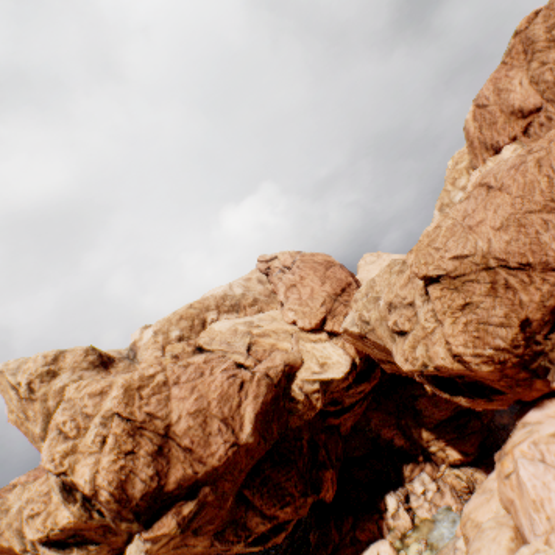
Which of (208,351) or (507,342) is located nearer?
(507,342)

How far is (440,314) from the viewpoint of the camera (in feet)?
119

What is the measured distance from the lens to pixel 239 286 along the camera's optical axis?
7424cm

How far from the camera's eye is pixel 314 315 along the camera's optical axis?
205ft

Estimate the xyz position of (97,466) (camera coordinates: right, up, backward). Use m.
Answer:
(-16.31, -17.05, -49.83)

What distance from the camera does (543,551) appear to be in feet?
93.6

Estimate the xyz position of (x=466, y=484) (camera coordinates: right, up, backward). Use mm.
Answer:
(24538, -26125, -65905)

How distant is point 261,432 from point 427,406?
2716cm

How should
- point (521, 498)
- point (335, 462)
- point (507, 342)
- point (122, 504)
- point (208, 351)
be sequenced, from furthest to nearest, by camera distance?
1. point (335, 462)
2. point (208, 351)
3. point (122, 504)
4. point (507, 342)
5. point (521, 498)

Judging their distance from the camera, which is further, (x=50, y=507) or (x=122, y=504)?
(x=50, y=507)

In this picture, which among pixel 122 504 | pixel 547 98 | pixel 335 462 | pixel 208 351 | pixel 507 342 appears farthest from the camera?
pixel 335 462

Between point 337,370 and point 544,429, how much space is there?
2902 centimetres

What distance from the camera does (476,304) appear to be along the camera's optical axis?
1361 inches

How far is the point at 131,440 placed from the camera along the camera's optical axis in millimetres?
50259

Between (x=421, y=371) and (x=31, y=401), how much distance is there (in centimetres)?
4268

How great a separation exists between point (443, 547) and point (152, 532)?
32.1 meters

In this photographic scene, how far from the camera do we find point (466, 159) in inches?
1948

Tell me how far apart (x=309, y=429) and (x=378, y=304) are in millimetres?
20604

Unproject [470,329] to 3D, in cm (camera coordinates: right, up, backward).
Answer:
(1355, -354, -3462)

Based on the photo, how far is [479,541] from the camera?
31.6m

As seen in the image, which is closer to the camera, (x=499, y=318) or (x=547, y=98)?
(x=499, y=318)

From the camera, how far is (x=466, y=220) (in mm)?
36727

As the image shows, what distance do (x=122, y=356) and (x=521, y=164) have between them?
52.9 metres
